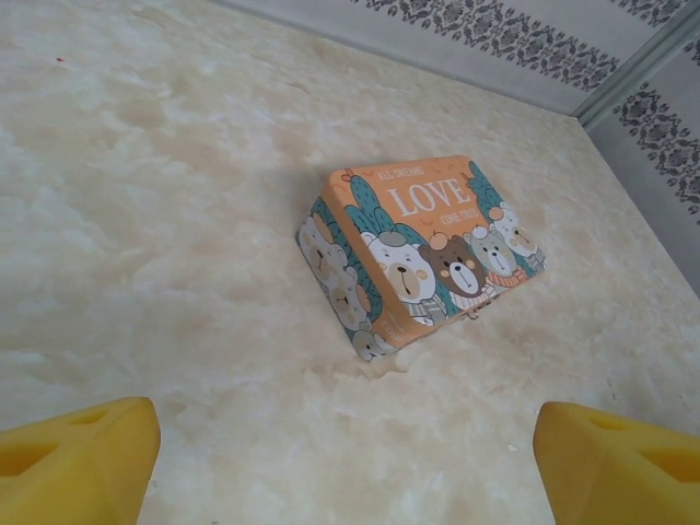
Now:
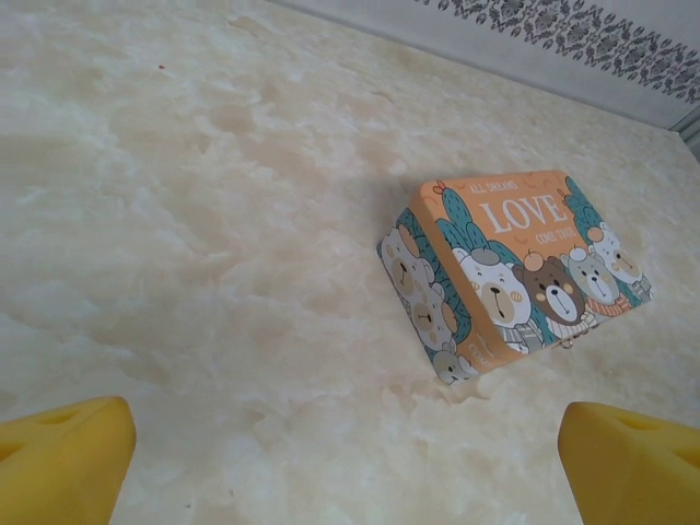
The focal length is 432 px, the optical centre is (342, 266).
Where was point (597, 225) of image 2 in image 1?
[498, 205]
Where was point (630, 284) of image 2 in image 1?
[526, 257]
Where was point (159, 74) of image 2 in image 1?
[57, 68]
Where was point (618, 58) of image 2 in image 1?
[520, 49]
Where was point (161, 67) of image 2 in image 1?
[59, 60]
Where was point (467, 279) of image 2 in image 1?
[375, 261]
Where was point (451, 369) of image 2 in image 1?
[368, 346]
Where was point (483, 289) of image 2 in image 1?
[391, 269]
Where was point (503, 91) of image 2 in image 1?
[417, 81]
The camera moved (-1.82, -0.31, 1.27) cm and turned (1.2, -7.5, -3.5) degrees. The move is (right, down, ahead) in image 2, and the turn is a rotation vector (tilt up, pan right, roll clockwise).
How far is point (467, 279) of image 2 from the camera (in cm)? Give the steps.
In image 1: (375, 261)
Lens distortion: small
Without the rotation = (375, 261) rotated by (-1.2, 7.5, 3.5) degrees = (433, 274)
Disparity in x = 433 − 467 = -34 px
Pixels from centre = 433 − 342 = 91 px
Depth = (focal length × move right − pixels from centre × move ahead) / disparity = (432 × (-1.82) − 91 × 1.27) / (-34) = (-786.24 − 115.57) / (-34) = -901.81 / (-34) = 26.5 cm
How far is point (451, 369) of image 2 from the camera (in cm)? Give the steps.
In image 1: (368, 346)
Lens distortion: small
Without the rotation = (368, 346) rotated by (-1.2, 7.5, 3.5) degrees = (420, 360)
Disparity in x = 420 − 451 = -31 px
Pixels from centre = 420 − 342 = 78 px
Depth = (focal length × move right − pixels from centre × move ahead) / disparity = (432 × (-1.82) − 78 × 1.27) / (-31) = (-786.24 − 99.06) / (-31) = -885.3 / (-31) = 28.6 cm
